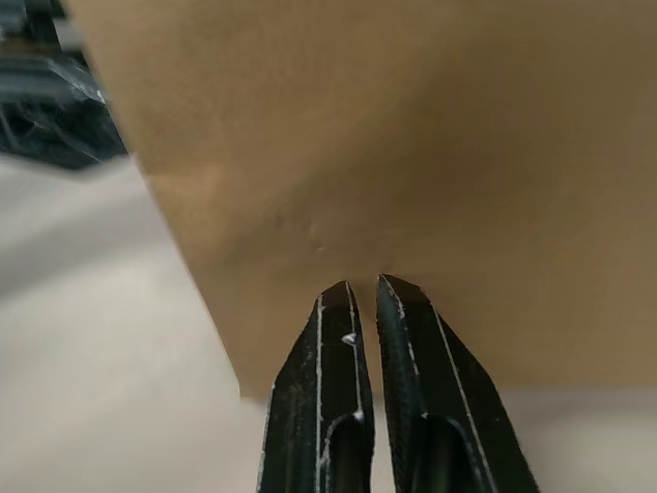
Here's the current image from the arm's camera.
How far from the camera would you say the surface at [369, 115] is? 3.0 in.
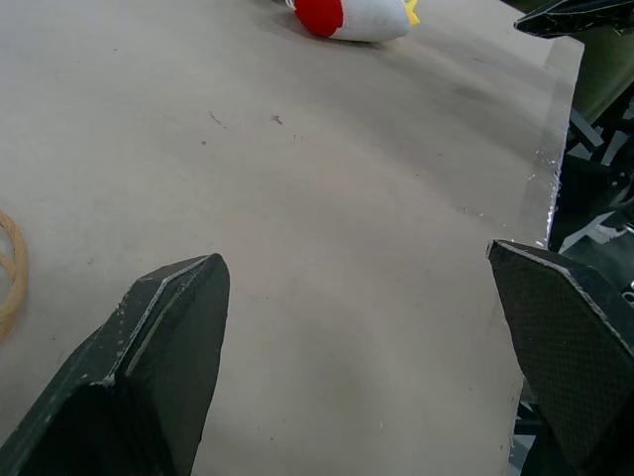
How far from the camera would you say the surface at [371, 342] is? 5.5 in.
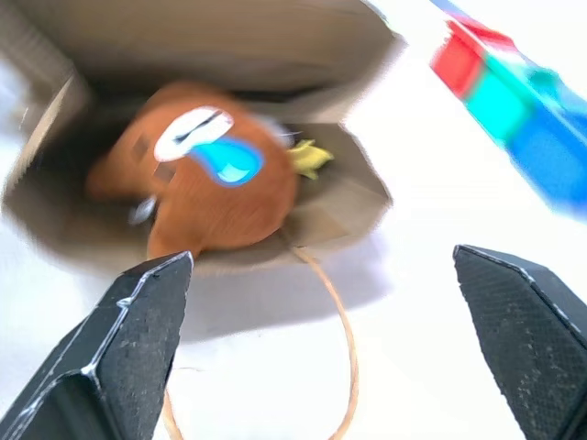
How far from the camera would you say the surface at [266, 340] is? 7.9 in.
